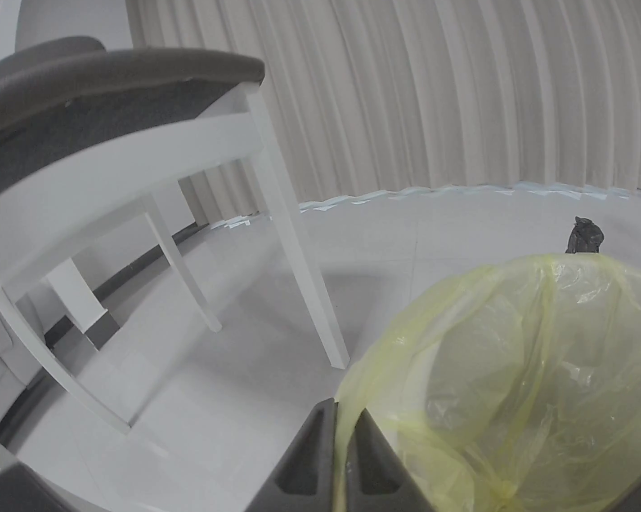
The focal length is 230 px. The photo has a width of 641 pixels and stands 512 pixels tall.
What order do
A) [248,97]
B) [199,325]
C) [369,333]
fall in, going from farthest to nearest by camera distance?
[199,325], [369,333], [248,97]

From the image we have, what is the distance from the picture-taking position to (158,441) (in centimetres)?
30.3

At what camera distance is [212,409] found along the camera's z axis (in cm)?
35.5

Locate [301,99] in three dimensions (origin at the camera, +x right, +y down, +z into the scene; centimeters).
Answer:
(-11.3, -86.8, 116.9)

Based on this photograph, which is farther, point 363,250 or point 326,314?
point 363,250

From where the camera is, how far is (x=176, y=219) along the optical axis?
5.664 feet

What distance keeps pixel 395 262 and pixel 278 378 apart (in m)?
0.429

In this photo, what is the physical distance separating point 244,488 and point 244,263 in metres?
0.803

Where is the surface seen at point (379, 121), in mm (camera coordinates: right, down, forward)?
(289, -681, 1075)

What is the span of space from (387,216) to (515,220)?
49.6 centimetres

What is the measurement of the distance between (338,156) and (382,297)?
3.236ft

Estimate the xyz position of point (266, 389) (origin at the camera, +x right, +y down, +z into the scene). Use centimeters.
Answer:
(-9.9, 23.8, 37.4)

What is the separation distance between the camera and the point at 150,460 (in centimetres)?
26.6

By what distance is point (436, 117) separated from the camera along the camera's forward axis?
3.097ft

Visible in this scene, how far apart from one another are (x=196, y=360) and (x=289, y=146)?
1245mm

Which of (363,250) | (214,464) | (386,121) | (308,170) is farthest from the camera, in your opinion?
(308,170)

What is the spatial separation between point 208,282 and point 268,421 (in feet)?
2.273

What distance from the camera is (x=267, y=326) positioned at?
535 mm

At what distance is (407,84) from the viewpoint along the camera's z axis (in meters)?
0.926

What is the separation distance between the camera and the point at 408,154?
1095 millimetres

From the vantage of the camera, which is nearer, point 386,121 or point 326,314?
point 326,314

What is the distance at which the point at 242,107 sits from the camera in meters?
0.208

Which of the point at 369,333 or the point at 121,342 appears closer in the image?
the point at 369,333
